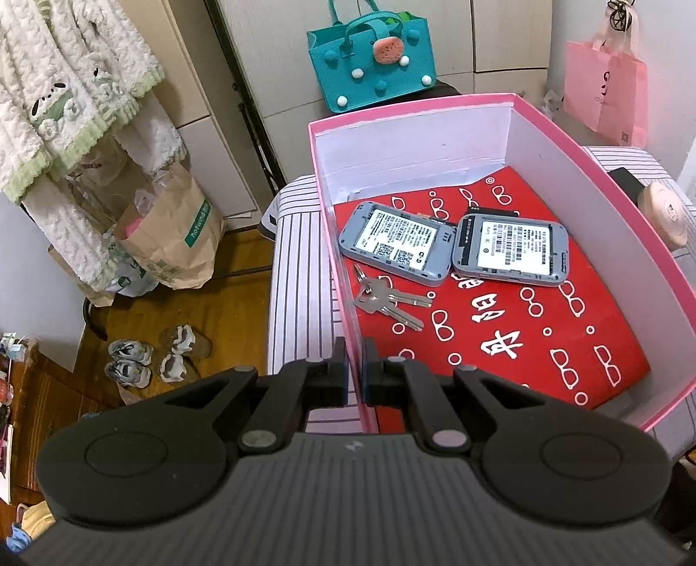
Between the point at x=322, y=151 and the pink paper bag seen at x=605, y=92, the one more in the foreground is the point at x=322, y=151.
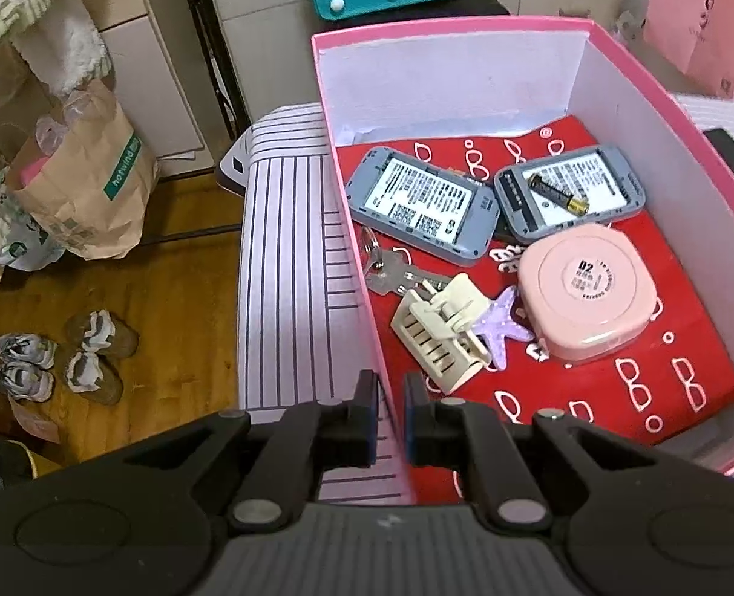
Between the pink box seen at x=731, y=189 and the battery seen at x=560, y=193, the one more in the foreground is the pink box.
